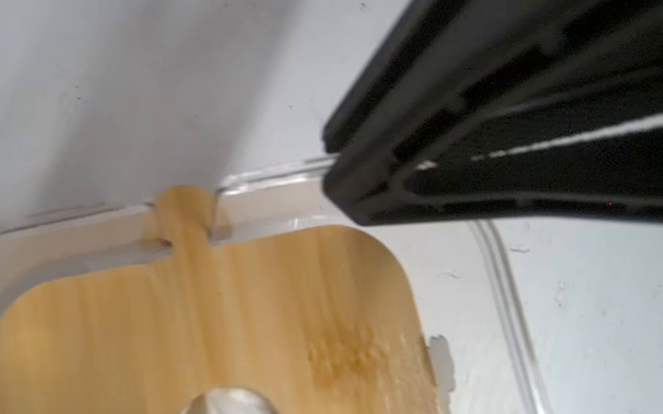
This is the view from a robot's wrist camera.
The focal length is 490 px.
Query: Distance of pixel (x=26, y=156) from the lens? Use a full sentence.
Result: The distance from the camera to pixel (x=26, y=156) is 19.0 centimeters.
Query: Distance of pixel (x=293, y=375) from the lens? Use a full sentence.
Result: The distance from the camera to pixel (x=293, y=375) is 11.3 centimeters.
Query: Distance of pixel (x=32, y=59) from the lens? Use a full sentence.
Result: The distance from the camera to pixel (x=32, y=59) is 20.3 centimeters.
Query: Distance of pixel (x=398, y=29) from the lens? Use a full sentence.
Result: The distance from the camera to pixel (x=398, y=29) is 9.3 centimeters.
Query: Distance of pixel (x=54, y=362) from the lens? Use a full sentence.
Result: The distance from the camera to pixel (x=54, y=362) is 10.1 centimeters.
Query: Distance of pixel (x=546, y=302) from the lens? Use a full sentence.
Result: The distance from the camera to pixel (x=546, y=302) is 23.2 centimeters.
